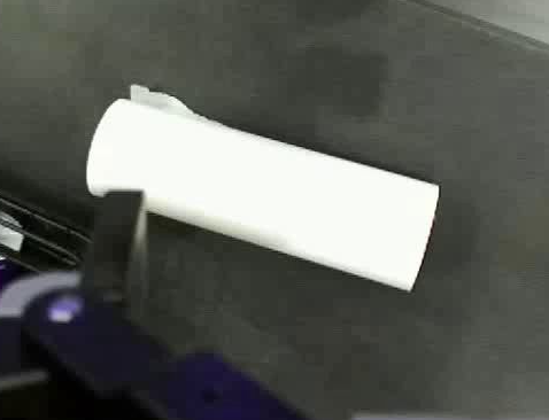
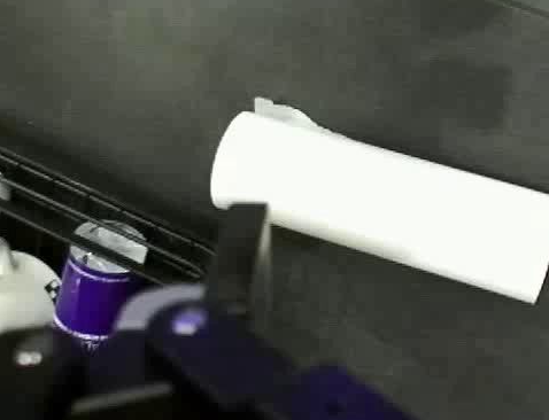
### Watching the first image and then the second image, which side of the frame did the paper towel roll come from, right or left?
Left

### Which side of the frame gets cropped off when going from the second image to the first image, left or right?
Left

